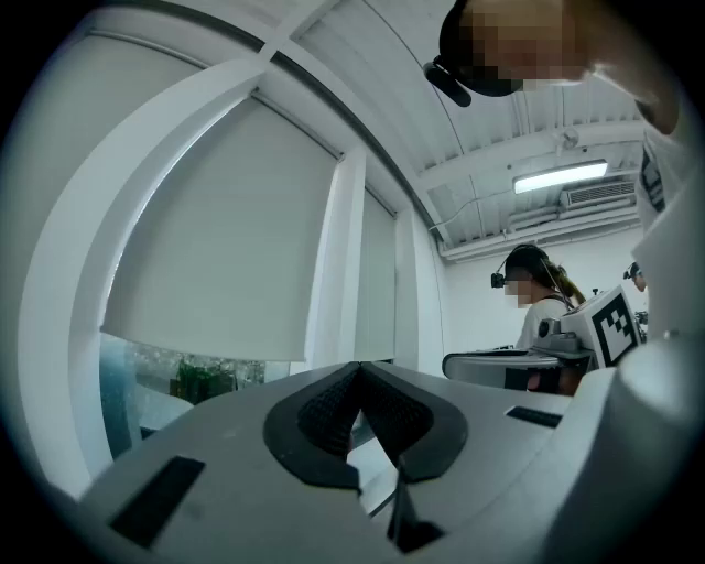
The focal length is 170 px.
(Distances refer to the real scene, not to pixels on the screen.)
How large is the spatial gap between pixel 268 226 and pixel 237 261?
0.207 metres

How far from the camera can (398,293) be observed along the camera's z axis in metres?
1.381

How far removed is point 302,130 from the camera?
0.866 metres

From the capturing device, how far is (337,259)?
77.1 centimetres

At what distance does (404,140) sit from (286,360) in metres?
1.800

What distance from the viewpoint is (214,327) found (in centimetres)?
43.6

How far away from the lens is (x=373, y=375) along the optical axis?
0.291ft

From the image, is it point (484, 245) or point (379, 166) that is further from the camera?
point (484, 245)

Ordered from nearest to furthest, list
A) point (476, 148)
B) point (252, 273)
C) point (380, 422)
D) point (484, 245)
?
point (380, 422), point (252, 273), point (476, 148), point (484, 245)

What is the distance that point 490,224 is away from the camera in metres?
1.945

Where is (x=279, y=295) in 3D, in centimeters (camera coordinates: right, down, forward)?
(-30.7, 6.4, 64.2)

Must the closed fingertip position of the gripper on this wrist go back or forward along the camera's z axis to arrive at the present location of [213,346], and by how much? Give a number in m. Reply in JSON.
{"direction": "forward", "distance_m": 0.311}

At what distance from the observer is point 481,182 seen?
4.552ft

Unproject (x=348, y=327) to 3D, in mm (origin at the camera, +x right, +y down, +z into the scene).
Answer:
(-23, 193, 655)

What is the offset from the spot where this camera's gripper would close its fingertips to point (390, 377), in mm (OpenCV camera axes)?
(12, 0, -28)

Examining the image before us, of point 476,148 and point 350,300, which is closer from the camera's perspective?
point 350,300

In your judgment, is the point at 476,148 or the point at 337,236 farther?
the point at 476,148

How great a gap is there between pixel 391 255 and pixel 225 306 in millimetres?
1281

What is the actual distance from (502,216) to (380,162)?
1.897 metres

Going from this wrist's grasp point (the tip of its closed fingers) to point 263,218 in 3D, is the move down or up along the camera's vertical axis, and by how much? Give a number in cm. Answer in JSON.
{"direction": "up", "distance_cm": 31.6}

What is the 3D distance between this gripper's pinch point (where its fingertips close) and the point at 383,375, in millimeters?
26

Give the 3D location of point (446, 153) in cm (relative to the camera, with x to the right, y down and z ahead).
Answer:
(86.0, -118.3, 120.8)

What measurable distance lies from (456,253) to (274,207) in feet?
8.203

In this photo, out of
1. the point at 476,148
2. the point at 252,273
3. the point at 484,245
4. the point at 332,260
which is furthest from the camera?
the point at 484,245

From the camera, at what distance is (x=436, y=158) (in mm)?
1279

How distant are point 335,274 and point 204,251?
526 millimetres

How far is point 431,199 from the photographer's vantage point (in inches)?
63.06
